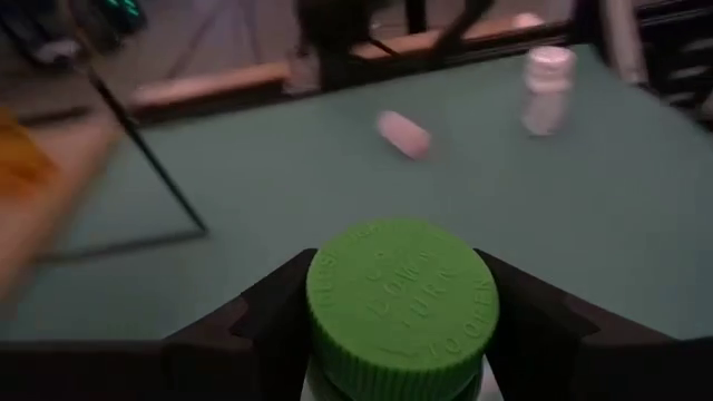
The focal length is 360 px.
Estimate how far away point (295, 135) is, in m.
0.480
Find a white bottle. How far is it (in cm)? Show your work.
Position in the image: (550, 60)
Opposite edges: (540, 135), (553, 47)
Size in the image = √((553 - 540)² + (135 - 47)²) = 89 px
Real size ≈ 9.0 cm
Depth = focal length · real size / size in the image = 360 · 9.0 / 89 = 36.4 cm
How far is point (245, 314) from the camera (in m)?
0.067
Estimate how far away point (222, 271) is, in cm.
33.8
